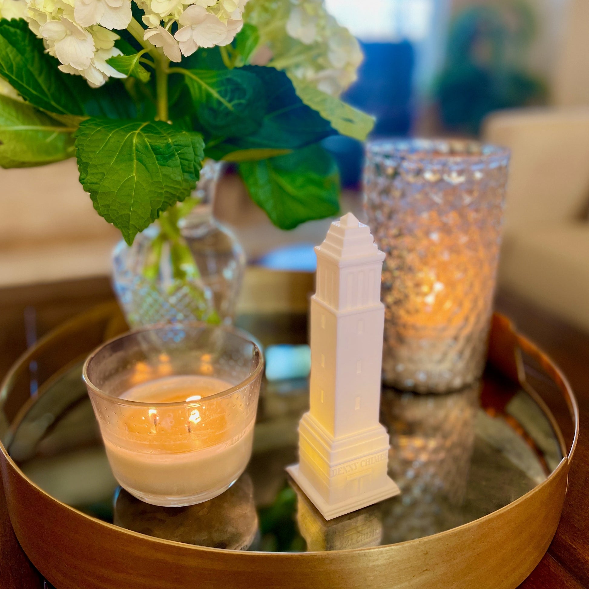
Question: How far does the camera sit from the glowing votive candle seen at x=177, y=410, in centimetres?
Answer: ~42.3 centimetres

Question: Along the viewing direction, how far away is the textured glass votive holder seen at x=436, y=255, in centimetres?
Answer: ~54.7 centimetres

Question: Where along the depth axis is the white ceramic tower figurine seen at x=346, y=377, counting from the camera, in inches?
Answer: ~16.8 inches

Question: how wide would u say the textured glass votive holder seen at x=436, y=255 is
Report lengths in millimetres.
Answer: ~76 millimetres

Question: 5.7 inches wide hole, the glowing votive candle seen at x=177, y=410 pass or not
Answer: yes

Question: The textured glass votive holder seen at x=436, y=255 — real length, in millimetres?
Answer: ~159 millimetres

